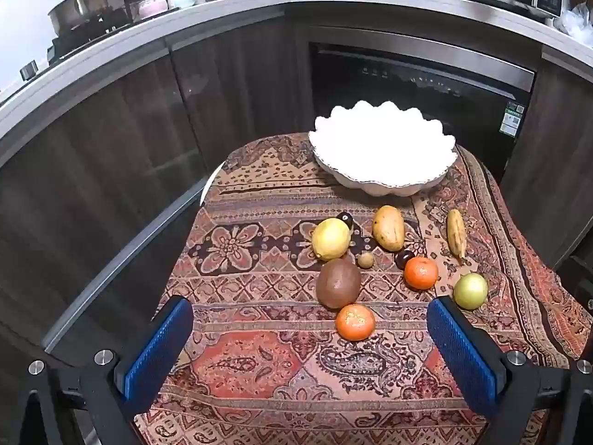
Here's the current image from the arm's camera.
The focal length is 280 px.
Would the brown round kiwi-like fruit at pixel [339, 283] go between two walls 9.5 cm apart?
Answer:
yep
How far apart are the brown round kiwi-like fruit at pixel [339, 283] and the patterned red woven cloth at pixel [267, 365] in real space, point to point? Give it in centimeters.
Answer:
approx 13.4 cm
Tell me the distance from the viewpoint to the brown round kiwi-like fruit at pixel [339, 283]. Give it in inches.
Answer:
Roughly 13.2 in from the viewpoint.
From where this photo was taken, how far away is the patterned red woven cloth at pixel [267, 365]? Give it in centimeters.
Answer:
It's 30.7 cm away.
